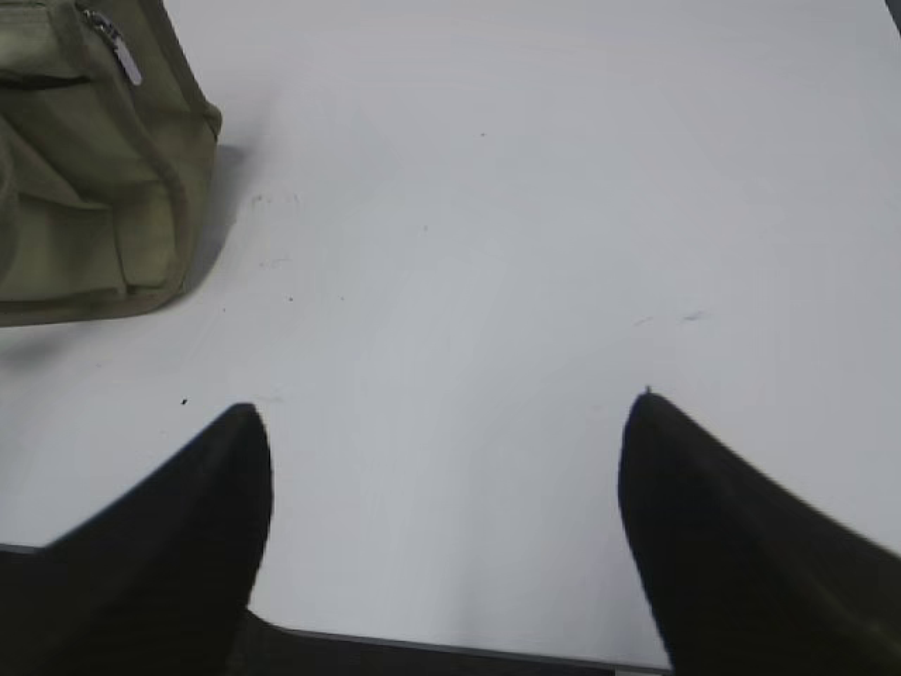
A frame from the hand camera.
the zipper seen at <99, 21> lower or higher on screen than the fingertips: higher
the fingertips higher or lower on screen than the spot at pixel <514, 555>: higher
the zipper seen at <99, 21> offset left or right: 0.16 m to the left
